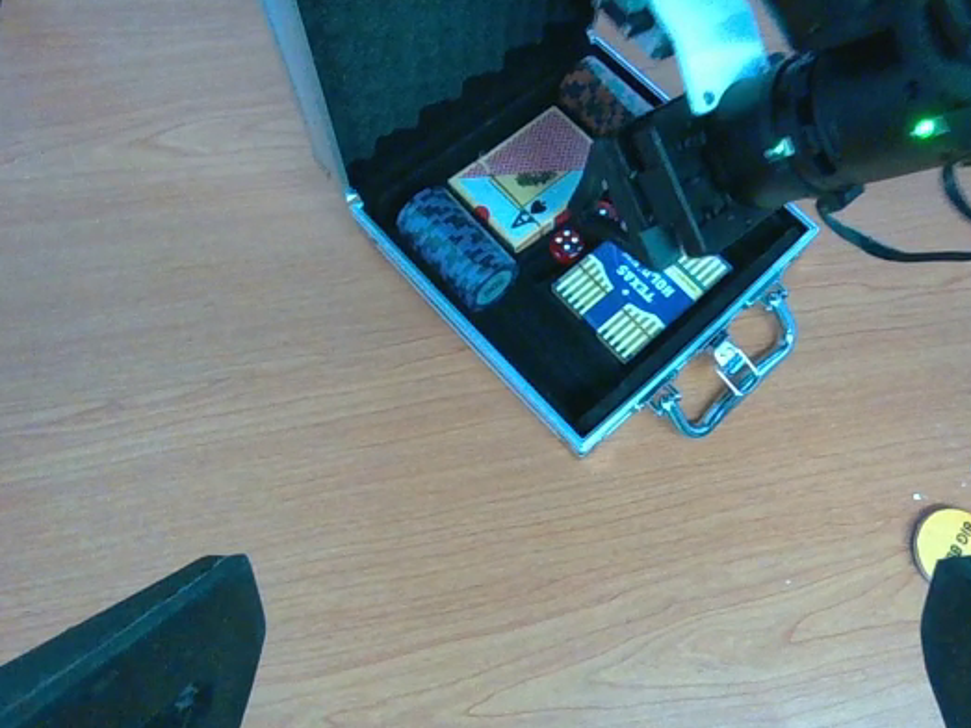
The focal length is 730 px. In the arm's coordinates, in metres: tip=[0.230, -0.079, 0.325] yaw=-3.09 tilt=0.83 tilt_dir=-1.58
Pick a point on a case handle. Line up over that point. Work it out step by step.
Case handle: pixel (732, 376)
Spot straight below the gripper: (552, 631)
Offset right in the picture ≈ 0.105 m
Offset up in the picture ≈ 0.143 m
Picture right, in the arm's axes = (cos(yaw), sin(yaw)) = (cos(-3.09), sin(-3.09)) = (-0.999, -0.052)
Picture up, in the arm's axes = (-sin(yaw), cos(yaw)) = (0.052, -0.999)
Move = offset right * picture right + offset up * picture up = 0.105 * (-0.999, -0.052) + 0.143 * (0.052, -0.999) = (-0.097, -0.148) m
Target = tip + move = (0.230, -0.079) + (-0.097, -0.148) = (0.133, -0.227) m
Distance to move = sqrt((-0.097)^2 + (-0.148)^2) = 0.177 m
Lined up before the move (within 0.02 m)? 0.177 >= 0.02, so no
